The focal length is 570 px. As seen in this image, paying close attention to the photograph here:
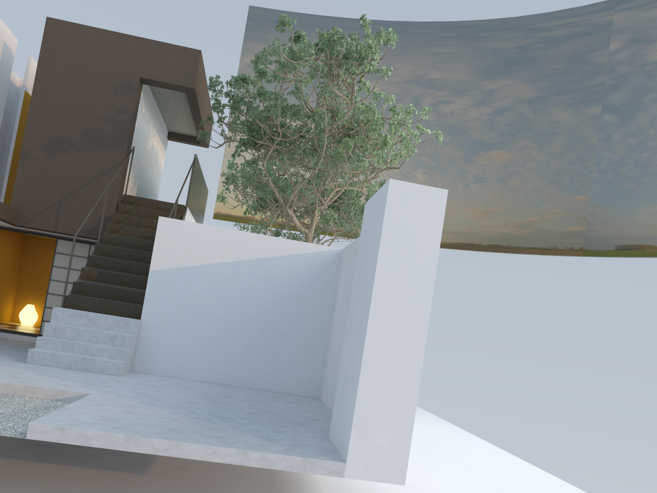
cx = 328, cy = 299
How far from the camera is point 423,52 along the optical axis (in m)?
22.1

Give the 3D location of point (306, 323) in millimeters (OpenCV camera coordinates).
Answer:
(-328, 342, 8385)

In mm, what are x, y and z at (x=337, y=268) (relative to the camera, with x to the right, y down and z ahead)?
(130, -470, 8478)

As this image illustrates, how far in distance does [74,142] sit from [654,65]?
17.4 meters

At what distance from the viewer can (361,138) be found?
35.0 feet

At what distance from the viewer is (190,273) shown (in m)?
8.18

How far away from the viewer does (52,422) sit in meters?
4.16

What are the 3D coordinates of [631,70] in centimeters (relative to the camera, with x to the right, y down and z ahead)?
(985, -748, 1844)

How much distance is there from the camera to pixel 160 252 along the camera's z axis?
8132 mm

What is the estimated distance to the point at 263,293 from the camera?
831 cm

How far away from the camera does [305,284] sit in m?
8.40

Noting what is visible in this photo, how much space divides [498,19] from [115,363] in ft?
66.3

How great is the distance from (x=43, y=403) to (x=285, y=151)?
696cm

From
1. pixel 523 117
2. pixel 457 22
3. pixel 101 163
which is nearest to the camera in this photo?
pixel 101 163

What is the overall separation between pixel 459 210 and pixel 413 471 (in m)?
14.8

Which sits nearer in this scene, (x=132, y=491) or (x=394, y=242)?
(x=394, y=242)

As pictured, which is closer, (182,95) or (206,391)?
(206,391)

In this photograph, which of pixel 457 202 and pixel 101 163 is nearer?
pixel 101 163

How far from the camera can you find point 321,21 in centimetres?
2295

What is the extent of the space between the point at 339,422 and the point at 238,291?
3.84 metres

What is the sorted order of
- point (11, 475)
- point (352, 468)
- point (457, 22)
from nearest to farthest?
point (352, 468) → point (11, 475) → point (457, 22)

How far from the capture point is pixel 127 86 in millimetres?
10235

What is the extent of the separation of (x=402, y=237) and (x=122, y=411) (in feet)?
9.42
